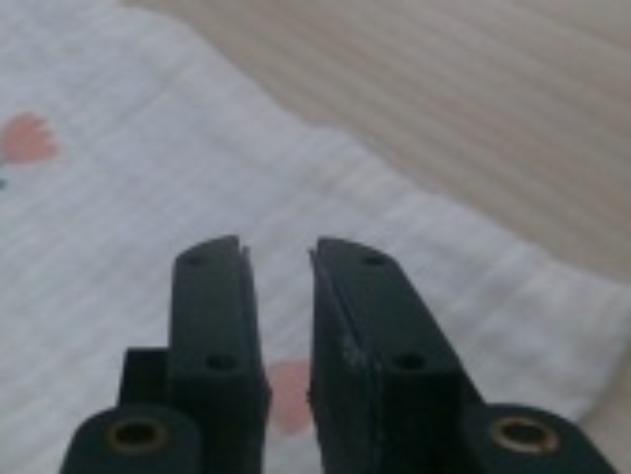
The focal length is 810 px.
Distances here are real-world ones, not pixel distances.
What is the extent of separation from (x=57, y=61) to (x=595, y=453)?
0.596 feet

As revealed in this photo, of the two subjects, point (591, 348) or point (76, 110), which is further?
point (76, 110)

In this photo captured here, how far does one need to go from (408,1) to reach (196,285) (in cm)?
14.0

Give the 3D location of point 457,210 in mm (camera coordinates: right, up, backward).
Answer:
(28, 5, -172)

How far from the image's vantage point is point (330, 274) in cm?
9.5

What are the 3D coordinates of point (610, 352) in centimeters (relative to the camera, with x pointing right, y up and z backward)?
(5.2, -2.1, -15.1)

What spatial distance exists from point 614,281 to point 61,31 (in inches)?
6.05

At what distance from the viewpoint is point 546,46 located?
197mm

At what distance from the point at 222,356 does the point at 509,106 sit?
127 mm

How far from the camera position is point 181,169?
18.6 centimetres

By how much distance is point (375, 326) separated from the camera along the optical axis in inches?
3.21

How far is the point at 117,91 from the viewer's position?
203mm

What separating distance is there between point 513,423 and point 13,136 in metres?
0.16

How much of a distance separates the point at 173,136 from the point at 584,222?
0.09m

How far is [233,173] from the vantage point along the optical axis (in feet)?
0.60

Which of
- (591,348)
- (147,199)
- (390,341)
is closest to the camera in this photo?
(390,341)

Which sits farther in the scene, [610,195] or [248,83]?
[248,83]

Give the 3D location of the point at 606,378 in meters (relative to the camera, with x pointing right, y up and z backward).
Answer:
(0.050, -0.025, -0.149)

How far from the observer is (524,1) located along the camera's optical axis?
20.6cm

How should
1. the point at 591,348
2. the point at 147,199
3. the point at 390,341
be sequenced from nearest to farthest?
the point at 390,341
the point at 591,348
the point at 147,199

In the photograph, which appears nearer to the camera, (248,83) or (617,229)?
(617,229)

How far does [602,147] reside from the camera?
178 millimetres

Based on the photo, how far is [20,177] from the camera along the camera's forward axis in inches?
7.47
